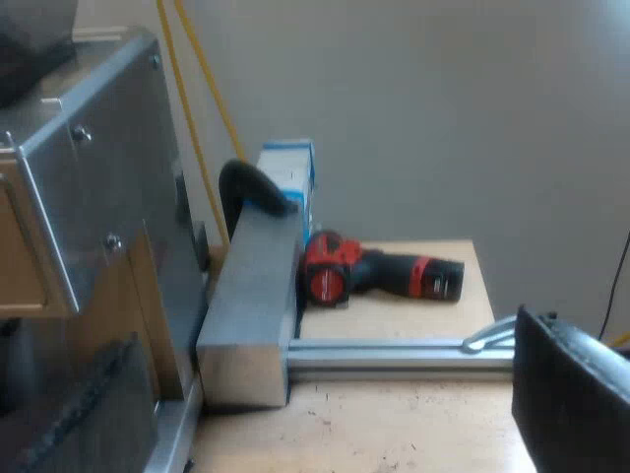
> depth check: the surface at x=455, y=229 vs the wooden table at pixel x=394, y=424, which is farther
The surface at x=455, y=229
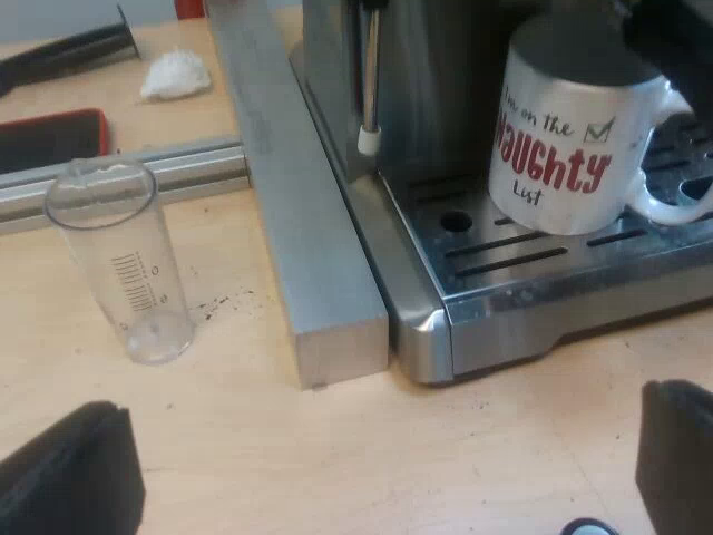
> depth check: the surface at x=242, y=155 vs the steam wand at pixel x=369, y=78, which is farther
The surface at x=242, y=155
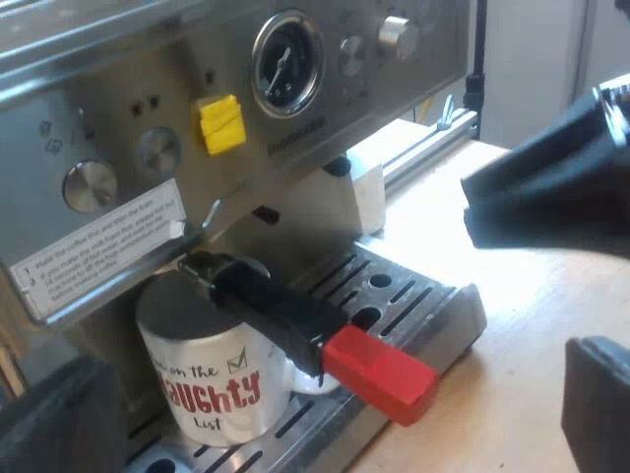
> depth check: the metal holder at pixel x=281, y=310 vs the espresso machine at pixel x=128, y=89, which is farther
The metal holder
